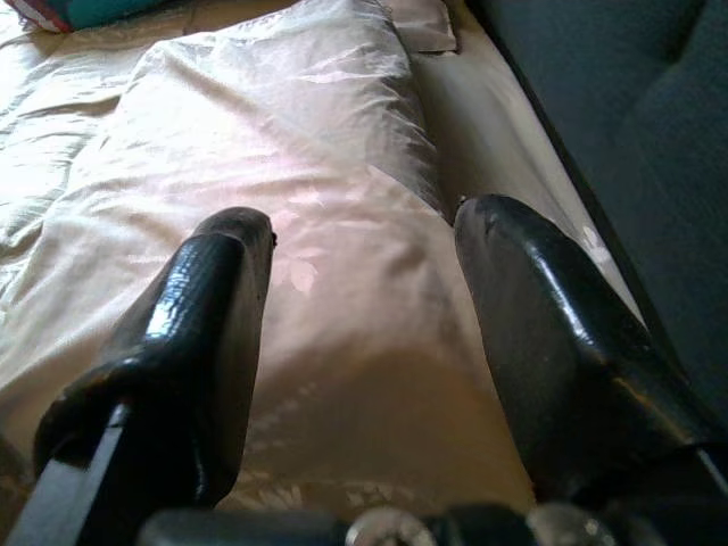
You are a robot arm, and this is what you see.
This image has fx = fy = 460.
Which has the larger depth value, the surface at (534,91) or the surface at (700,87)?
the surface at (534,91)
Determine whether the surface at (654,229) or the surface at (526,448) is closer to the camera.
the surface at (526,448)
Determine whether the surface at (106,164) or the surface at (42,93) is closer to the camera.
the surface at (106,164)
